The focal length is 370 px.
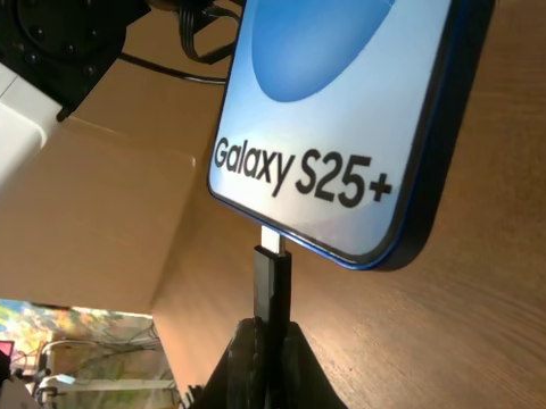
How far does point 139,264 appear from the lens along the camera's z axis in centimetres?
87.7

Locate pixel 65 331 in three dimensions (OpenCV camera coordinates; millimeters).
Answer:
(-1350, 825, 2401)

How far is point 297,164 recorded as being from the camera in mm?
78

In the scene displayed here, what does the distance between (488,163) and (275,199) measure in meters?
0.28

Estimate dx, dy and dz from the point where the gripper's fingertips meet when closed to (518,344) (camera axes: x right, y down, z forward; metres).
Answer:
(0.170, 0.063, 0.158)

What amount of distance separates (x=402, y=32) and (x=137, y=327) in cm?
287.2

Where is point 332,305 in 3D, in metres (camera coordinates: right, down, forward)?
(0.066, 0.111, 0.408)

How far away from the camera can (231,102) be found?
4.12 inches

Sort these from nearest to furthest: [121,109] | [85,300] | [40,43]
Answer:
[40,43] < [121,109] < [85,300]

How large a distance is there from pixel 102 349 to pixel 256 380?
273.9cm

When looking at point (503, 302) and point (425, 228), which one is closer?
point (425, 228)

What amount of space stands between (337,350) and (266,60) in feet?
1.17

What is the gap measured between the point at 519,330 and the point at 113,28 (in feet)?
1.04

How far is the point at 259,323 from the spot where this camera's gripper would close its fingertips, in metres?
0.009

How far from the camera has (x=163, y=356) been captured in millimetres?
2551

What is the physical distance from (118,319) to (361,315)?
260.3 cm

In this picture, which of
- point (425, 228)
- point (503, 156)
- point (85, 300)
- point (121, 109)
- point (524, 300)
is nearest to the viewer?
point (425, 228)

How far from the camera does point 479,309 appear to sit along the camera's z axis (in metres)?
0.28

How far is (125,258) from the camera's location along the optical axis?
0.86 m

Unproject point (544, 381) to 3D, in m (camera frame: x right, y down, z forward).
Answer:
(0.177, 0.115, 0.236)

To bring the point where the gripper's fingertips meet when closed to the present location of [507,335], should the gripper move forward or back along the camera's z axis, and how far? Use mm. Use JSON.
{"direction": "forward", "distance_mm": 165}

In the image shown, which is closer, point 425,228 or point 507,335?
point 425,228

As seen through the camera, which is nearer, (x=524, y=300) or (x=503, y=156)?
(x=524, y=300)

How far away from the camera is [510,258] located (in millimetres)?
271

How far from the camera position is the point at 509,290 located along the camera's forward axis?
0.874 feet

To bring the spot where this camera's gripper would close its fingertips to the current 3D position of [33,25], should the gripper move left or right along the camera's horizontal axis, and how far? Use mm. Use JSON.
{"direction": "left", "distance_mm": 115}

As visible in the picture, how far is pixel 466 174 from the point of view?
316mm
